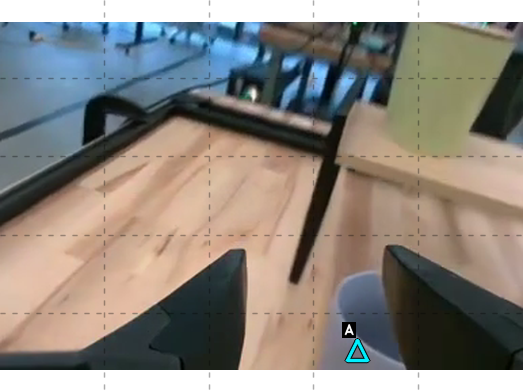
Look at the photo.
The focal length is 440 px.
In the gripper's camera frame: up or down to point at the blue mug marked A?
down
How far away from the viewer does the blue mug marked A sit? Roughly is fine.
255 mm
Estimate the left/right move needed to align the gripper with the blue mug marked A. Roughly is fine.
right by 38 mm
